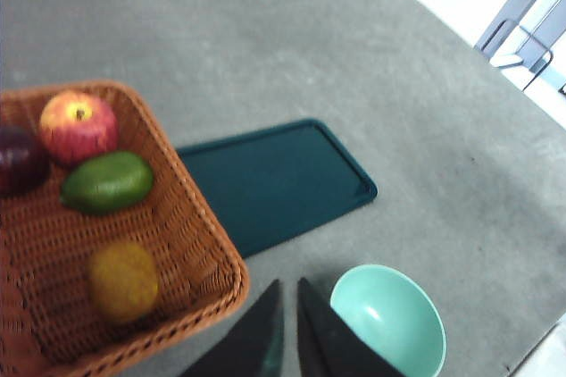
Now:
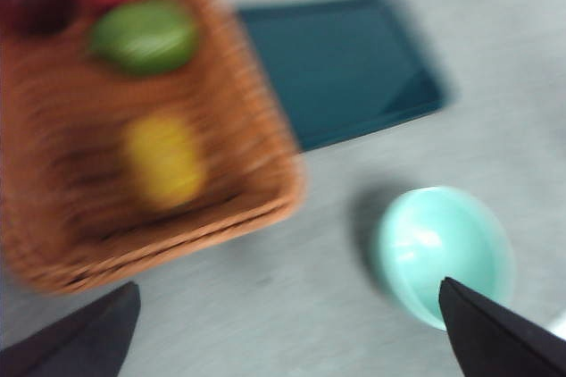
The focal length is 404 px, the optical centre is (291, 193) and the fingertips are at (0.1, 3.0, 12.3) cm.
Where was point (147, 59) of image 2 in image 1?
[109, 199]
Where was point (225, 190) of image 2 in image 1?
[178, 302]
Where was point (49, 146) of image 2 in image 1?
[23, 285]
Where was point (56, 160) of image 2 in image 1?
[28, 296]
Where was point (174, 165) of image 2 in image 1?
[133, 283]
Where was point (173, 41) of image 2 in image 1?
[132, 181]
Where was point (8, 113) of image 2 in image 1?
out of view
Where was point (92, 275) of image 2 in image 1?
out of view
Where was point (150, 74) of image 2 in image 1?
[112, 211]
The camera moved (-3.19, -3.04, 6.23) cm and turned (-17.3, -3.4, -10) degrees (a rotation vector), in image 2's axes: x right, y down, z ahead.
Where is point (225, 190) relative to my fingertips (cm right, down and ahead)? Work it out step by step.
Same point in image 1: (178, 302)
Lens distortion: small
With the camera's turn undone = (178, 302) rotated by (17.3, 3.4, 10) degrees = (200, 159)
Parallax in y = 159 − 190 = -31 px
Pixels from centre = 159 − 193 = -34 px
Depth = (focal length × move down − pixels from centre × move ahead) ÷ parallax = (404 × (-3.04) − (-34) × 6.23) ÷ (-31) = (-1228.16 − (-211.82)) ÷ (-31) = -1016.34 ÷ (-31) = 32.8 cm
Right of the camera = (x − centre x) × depth ÷ focal length = (225 − 291) × 32.8 ÷ 404 = -5.4 cm
Down from the camera = (y − centre y) × depth ÷ focal length = (190 − 193) × 32.8 ÷ 404 = -0.2 cm
From the fingertips = (right, down, depth) − fingertips = (-5.4, -0.2, 32.8) − (0.1, 3.0, 12.3) = (-5.5, -3.2, 20.5) cm
Between the fingers? no
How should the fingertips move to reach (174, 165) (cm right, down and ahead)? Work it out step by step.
Same point in image 1: (133, 283)
Lens distortion: small
With the camera's turn undone = (133, 283) rotated by (17.3, 3.4, 10) degrees = (159, 134)
Parallax in y = 134 − 165 = -31 px
Pixels from centre = 134 − 193 = -59 px
Depth = (focal length × move down − pixels from centre × move ahead) ÷ parallax = (404 × (-3.04) − (-59) × 6.23) ÷ (-31) = (-1228.16 − (-367.57)) ÷ (-31) = -860.59 ÷ (-31) = 27.8 cm
Right of the camera = (x − centre x) × depth ÷ focal length = (174 − 291) × 27.8 ÷ 404 = -8.1 cm
Down from the camera = (y − centre y) × depth ÷ focal length = (165 − 193) × 27.8 ÷ 404 = -1.9 cm
From the fingertips = (right, down, depth) − fingertips = (-8.1, -1.9, 27.8) − (0.1, 3.0, 12.3) = (-8.2, -4.9, 15.5) cm
Between the fingers? no
